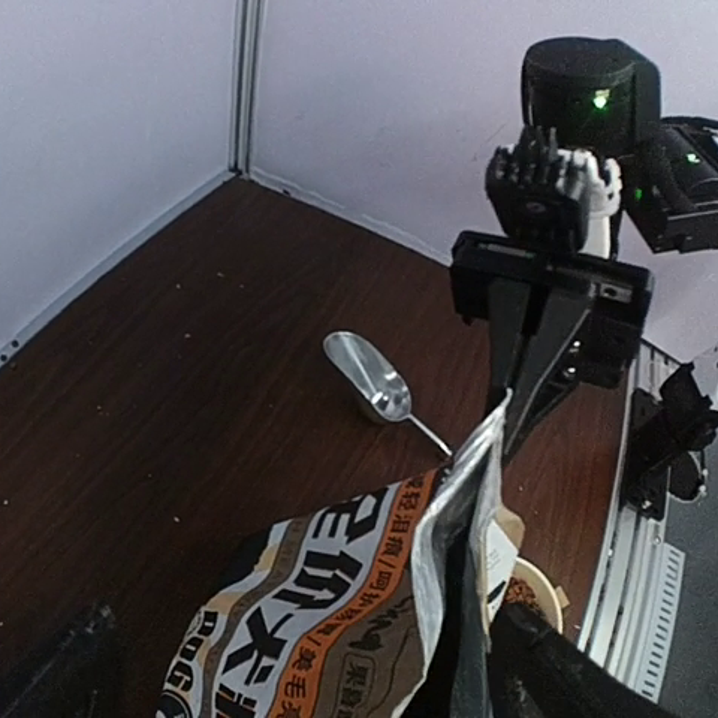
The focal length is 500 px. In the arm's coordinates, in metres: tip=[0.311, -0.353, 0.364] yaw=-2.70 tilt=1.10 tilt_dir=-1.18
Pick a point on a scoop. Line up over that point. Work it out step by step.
Scoop: at (364, 365)
Going straight down, the gripper lands at: (267, 696)
Error right in the picture ~ 0.087 m
Error up in the picture ~ 0.315 m
Picture right, in the arm's axes = (cos(yaw), sin(yaw)) = (cos(-2.70), sin(-2.70)) = (-0.904, -0.427)
Picture up, in the arm's axes = (-sin(yaw), cos(yaw)) = (0.427, -0.904)
Move = error right * picture right + error up * picture up = 0.087 * (-0.904, -0.427) + 0.315 * (0.427, -0.904) = (0.056, -0.322) m
Goal = tip + move = (0.311, -0.353) + (0.056, -0.322) = (0.367, -0.675) m
Length of the move = sqrt(0.056**2 + (-0.322)**2) = 0.327 m
Already lined up (within 0.02 m)? 0.327 >= 0.02, so no
